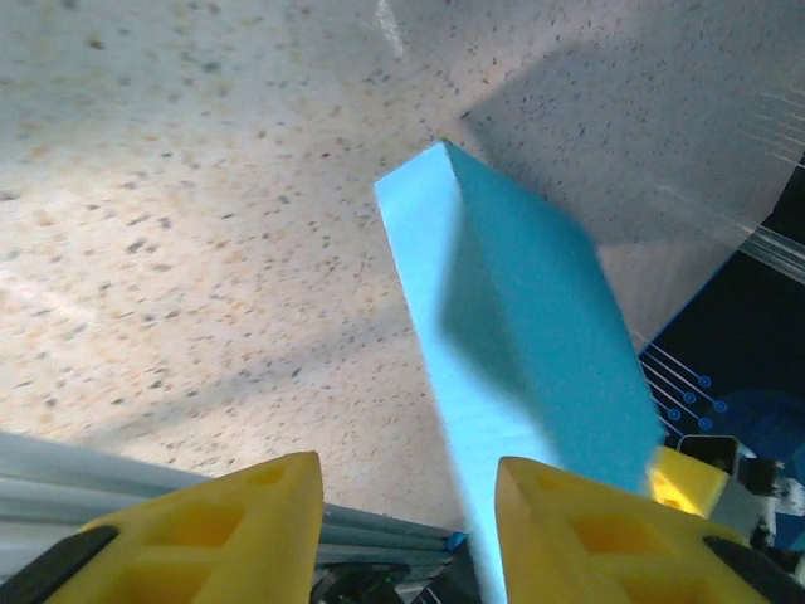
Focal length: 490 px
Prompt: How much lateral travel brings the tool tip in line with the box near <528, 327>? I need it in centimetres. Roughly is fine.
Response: right by 4

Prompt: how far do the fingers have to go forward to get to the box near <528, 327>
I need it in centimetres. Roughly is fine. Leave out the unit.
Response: 7

